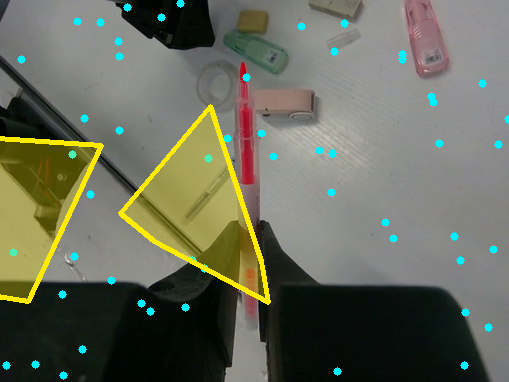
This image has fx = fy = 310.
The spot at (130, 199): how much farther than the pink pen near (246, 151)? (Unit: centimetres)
about 28.9 cm
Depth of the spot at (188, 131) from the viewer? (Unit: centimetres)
about 38.9 cm
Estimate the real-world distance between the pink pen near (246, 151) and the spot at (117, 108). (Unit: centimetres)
about 38.1 cm
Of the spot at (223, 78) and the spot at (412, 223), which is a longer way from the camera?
the spot at (223, 78)
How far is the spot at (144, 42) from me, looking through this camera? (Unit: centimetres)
about 42.2 cm
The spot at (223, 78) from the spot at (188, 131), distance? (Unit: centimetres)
about 7.8 cm
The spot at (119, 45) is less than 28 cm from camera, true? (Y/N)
N
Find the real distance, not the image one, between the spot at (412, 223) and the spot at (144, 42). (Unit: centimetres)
about 40.2 cm
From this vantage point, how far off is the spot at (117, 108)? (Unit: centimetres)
about 43.3 cm
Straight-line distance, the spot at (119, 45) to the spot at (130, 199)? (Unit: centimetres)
about 22.0 cm
